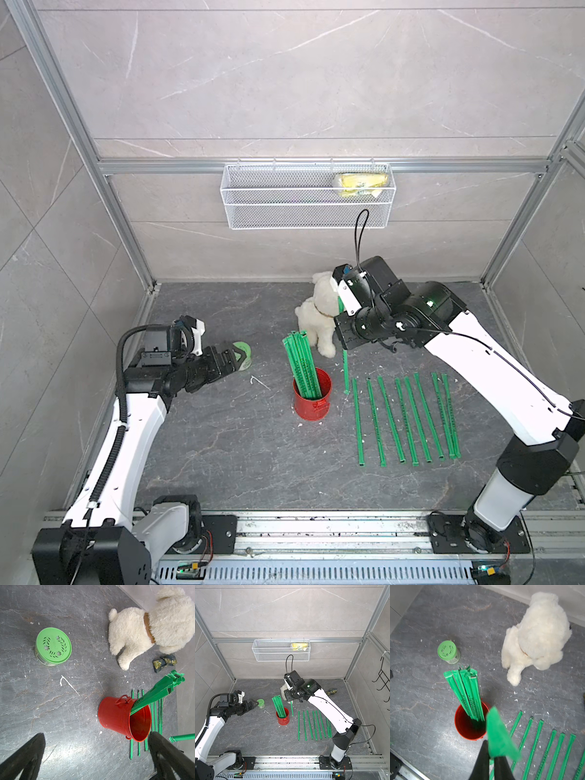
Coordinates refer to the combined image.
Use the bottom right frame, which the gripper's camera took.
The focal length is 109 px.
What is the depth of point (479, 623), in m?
0.45
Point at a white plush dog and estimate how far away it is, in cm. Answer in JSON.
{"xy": [537, 635], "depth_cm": 21.0}
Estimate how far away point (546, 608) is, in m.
0.20
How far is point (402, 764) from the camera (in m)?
0.38
